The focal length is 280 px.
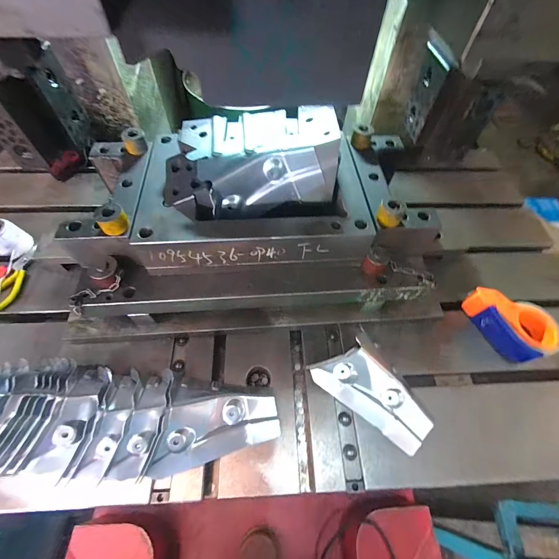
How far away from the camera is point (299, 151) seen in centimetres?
44.4

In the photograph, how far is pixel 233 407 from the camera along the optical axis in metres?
0.474

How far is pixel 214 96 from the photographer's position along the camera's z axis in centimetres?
31.0

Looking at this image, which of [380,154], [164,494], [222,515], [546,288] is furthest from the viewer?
[546,288]

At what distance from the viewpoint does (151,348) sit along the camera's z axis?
544 millimetres

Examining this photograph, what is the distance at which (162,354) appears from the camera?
21.34 inches

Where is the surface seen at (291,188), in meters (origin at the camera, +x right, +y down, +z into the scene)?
(0.020, -0.154, 0.480)

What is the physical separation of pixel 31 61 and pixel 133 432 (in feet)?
1.462

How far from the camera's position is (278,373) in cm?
53.3

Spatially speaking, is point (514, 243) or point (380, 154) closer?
point (380, 154)

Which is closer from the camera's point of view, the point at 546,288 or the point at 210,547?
the point at 210,547

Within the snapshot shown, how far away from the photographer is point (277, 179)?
1.535ft

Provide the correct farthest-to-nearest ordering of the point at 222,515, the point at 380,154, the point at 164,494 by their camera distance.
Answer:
the point at 380,154
the point at 222,515
the point at 164,494

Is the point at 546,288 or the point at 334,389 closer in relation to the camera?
the point at 334,389

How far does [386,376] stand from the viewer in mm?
506

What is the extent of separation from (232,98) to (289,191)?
0.187 m

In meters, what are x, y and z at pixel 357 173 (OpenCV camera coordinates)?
(0.143, -0.195, 0.521)

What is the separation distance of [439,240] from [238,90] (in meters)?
0.541

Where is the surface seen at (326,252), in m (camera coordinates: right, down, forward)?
(0.077, -0.044, 0.466)

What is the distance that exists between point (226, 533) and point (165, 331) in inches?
14.20

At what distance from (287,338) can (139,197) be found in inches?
14.45

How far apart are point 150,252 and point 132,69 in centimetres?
66.2

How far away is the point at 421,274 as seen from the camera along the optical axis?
1.664ft
